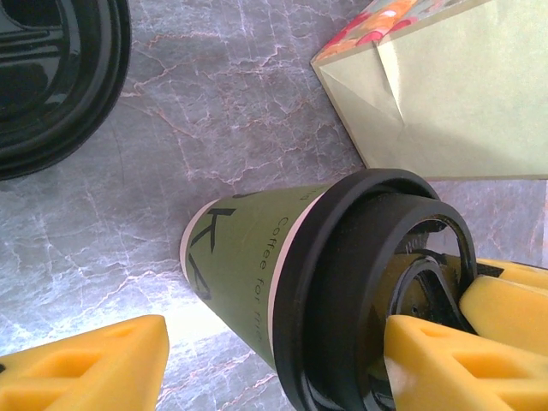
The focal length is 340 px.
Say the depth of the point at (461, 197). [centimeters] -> 37.3 cm.
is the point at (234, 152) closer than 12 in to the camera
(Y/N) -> Y.
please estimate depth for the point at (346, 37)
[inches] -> 8.6 in.
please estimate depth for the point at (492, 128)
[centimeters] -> 17.3 cm.
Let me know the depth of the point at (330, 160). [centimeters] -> 24.7 cm.
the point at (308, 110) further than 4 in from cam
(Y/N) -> Y.
